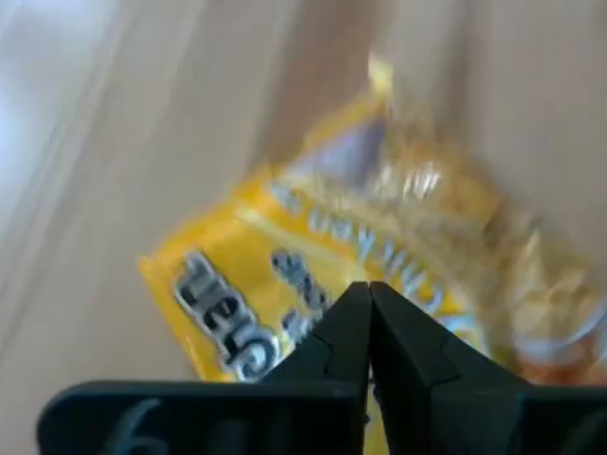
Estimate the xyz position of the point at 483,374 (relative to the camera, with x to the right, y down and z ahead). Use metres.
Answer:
(0.027, 0.022, 0.059)

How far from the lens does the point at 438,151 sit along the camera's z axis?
143 millimetres

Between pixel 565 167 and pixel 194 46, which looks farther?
pixel 194 46

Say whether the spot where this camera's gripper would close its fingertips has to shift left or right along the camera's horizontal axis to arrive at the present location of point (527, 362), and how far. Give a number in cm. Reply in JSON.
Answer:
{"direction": "right", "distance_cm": 4.6}

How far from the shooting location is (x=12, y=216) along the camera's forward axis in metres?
0.166

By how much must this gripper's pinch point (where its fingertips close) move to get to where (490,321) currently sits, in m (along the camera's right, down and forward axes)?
(0.038, 0.009, 0.012)

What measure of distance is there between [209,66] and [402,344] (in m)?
0.155

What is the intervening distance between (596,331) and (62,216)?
18.7cm

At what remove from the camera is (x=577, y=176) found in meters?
0.150

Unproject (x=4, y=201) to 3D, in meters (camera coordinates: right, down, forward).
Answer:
(-0.117, -0.010, 0.169)

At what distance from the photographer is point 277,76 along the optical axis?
0.177 m

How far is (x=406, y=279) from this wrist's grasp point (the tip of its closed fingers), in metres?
0.022

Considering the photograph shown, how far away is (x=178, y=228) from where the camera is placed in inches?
6.22

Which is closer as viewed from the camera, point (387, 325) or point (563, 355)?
point (387, 325)

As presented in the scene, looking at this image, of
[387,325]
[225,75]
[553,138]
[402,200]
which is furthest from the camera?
[225,75]

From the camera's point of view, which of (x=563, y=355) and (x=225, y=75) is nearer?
(x=563, y=355)

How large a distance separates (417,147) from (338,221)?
1.63 inches

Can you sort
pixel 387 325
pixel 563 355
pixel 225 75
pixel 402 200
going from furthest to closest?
pixel 225 75 → pixel 402 200 → pixel 563 355 → pixel 387 325

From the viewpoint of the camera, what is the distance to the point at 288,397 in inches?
1.36

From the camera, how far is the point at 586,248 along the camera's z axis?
0.140m

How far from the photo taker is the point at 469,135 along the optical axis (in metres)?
0.160

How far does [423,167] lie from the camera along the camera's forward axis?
140 millimetres

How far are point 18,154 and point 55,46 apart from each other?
0.056 meters

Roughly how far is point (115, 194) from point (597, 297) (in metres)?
0.171

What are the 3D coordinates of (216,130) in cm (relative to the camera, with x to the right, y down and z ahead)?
(-3.5, -4.0, 17.1)

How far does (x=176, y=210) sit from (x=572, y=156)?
15.6cm

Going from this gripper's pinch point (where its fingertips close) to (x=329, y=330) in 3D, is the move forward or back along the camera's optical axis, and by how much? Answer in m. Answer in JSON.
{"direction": "back", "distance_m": 0.033}
